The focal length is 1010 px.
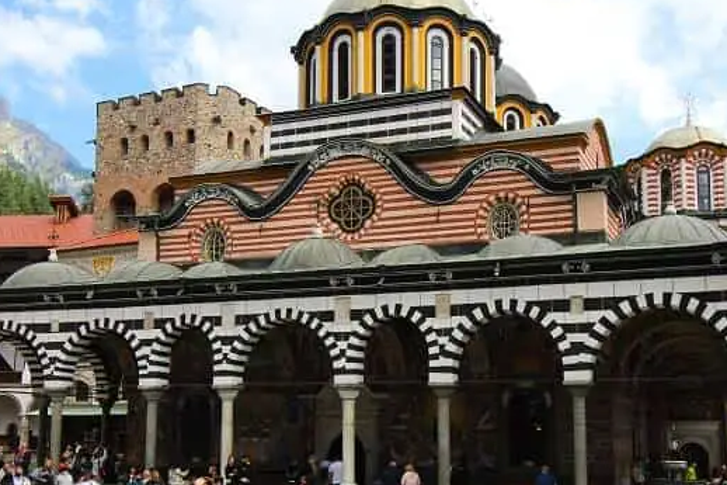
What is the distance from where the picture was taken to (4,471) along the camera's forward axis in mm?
18108

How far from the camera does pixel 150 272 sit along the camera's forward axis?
2484cm

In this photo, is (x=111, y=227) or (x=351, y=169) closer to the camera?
(x=351, y=169)

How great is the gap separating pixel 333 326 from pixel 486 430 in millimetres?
4849

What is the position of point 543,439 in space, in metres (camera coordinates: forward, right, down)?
(23.16, 4.20, 4.57)

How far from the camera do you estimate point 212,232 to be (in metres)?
27.6

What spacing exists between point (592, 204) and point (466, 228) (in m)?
3.10

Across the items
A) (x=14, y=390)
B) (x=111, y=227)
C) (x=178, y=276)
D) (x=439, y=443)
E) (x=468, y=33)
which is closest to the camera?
(x=439, y=443)

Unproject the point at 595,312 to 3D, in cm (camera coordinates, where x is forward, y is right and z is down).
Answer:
(1928, 446, 135)

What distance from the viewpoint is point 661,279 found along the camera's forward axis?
18827 millimetres

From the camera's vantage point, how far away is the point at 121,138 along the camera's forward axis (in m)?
54.8

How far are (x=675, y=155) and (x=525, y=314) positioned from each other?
25743 millimetres

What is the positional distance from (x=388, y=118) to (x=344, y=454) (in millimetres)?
10956

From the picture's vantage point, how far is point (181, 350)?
26361 mm

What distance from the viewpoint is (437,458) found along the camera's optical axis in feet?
76.2

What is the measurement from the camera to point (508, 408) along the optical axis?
2340 centimetres

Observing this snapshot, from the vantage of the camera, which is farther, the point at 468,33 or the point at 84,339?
the point at 468,33

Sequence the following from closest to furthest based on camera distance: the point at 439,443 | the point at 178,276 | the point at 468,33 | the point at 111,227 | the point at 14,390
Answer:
the point at 439,443
the point at 178,276
the point at 468,33
the point at 14,390
the point at 111,227

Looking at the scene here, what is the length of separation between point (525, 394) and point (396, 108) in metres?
9.13

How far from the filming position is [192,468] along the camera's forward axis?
24243 mm

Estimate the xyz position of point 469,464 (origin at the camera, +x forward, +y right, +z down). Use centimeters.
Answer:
(2321, 248, 518)

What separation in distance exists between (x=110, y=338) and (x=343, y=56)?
1049cm

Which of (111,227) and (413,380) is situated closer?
(413,380)
